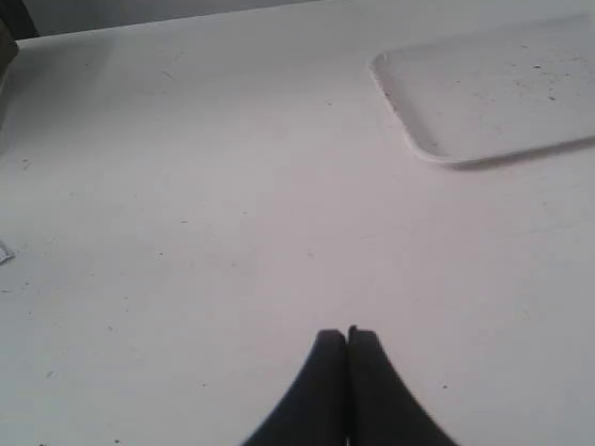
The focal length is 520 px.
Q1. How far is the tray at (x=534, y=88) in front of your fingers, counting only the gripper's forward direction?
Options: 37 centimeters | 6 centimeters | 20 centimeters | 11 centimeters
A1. 37 centimeters

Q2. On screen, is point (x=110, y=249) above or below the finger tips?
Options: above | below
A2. above

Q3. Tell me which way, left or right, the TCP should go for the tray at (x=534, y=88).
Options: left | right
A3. right

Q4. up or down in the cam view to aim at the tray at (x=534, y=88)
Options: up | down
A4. up

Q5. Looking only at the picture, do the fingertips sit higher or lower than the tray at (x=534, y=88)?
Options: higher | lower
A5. lower

